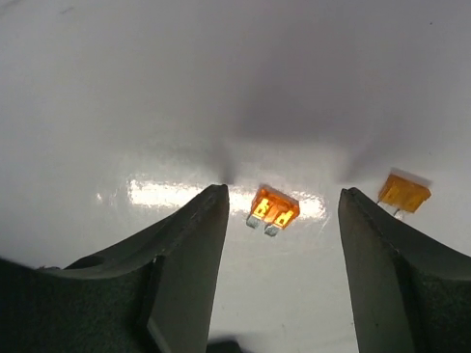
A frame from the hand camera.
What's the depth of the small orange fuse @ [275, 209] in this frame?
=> 0.162 m
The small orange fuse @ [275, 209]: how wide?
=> 0.019 m
